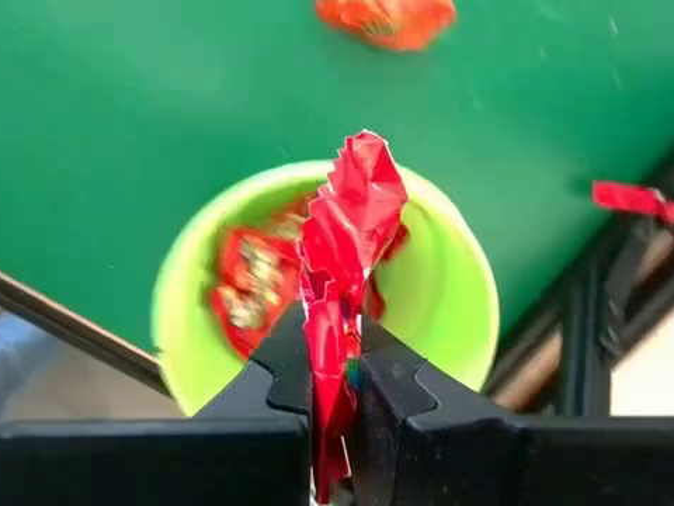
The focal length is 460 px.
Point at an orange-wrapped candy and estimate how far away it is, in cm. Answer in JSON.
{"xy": [398, 23], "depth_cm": 24.5}
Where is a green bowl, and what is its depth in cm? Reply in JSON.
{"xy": [435, 280], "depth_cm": 23.8}
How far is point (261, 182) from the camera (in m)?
0.176
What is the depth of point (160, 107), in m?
0.273
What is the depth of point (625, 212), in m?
0.290
